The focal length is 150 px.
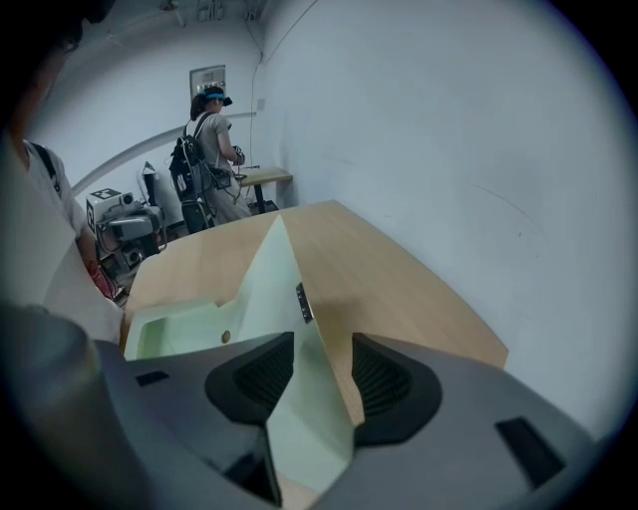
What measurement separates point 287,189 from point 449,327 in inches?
69.76

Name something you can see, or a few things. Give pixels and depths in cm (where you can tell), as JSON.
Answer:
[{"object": "pocket", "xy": [170, 334]}, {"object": "small dark label", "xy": [304, 302]}, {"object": "stud", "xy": [226, 338], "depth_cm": 27.6}, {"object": "backpack", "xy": [183, 170]}]

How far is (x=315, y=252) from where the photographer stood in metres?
0.501

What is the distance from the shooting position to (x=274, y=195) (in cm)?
222.3

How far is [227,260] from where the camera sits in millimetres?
456

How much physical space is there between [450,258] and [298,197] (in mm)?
1308

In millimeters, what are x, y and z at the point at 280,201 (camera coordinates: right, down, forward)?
(-593, -790, 2010)

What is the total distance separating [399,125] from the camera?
390mm

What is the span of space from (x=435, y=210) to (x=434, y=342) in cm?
39.2

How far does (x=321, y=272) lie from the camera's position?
440 mm

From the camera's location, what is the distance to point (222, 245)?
50.9 centimetres

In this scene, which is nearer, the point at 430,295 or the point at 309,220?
the point at 430,295

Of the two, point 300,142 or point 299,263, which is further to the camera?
point 300,142

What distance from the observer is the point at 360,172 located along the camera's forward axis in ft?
2.095

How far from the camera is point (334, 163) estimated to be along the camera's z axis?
77.0 centimetres

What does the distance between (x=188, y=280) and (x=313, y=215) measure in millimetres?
557

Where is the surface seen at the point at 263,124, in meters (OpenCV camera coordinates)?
(-0.826, -1.875, 1.622)
